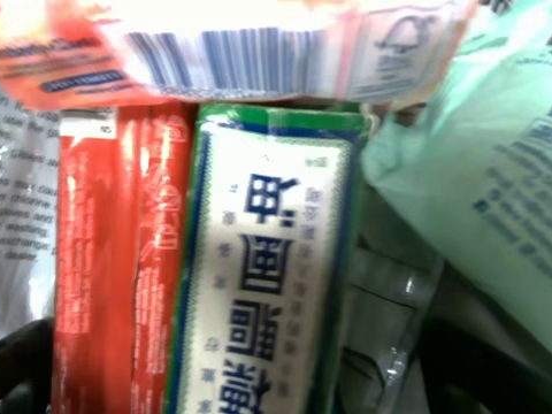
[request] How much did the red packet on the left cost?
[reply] I can't tell what the red packet cost from this photo.
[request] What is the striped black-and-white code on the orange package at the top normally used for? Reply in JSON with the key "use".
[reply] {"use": "scanning to identify a product, such as at a checkout"}
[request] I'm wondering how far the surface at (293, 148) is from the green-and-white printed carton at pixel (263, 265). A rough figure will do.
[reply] ~2 cm
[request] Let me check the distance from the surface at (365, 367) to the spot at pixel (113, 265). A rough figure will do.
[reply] ~6 cm
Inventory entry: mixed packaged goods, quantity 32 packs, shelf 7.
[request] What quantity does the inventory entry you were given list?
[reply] 32 packs
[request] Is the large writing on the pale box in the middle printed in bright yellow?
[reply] No, the large writing on that box is dark blue.
